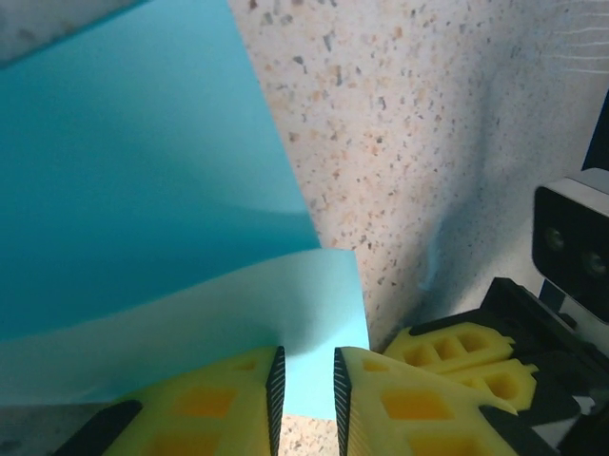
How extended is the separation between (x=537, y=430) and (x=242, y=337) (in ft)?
0.335

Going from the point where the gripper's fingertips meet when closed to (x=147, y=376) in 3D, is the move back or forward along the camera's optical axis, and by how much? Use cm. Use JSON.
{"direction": "back", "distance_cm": 2.4}

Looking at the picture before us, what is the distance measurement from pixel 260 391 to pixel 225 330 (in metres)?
0.017

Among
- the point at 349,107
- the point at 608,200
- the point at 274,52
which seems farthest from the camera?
the point at 608,200

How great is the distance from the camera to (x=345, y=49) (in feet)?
0.294

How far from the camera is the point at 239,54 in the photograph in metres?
0.069

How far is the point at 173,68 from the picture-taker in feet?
0.199

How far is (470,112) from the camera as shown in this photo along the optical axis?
15.7cm

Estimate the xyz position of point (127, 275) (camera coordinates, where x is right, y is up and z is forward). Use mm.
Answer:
(-30, -8, 62)

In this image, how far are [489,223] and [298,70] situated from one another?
19.2 cm

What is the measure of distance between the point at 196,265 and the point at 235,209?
0.54 inches

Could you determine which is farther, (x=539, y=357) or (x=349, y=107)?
(x=539, y=357)

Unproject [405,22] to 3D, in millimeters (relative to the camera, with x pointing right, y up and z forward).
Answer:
(29, 59, 105)

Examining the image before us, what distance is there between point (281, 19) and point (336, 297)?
0.073 meters

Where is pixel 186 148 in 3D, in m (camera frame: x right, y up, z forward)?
(-0.021, 0.014, 0.065)

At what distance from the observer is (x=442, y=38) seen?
0.122 meters

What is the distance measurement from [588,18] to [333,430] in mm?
326

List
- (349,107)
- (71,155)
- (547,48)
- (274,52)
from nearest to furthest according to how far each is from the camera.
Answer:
(71,155), (274,52), (349,107), (547,48)

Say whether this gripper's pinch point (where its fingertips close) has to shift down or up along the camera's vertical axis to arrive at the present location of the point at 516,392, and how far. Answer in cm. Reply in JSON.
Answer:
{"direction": "down", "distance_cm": 2.3}

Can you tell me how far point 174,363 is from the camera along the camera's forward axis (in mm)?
73

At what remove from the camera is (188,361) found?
0.075 meters

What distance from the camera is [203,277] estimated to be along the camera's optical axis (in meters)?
0.073

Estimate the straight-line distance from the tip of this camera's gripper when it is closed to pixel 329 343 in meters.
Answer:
0.017

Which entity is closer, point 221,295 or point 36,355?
point 36,355

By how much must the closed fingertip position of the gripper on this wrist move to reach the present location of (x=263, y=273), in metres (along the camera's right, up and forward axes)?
(-0.011, 0.024, -0.008)

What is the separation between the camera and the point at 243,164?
0.076m

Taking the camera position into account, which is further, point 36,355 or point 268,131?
point 268,131
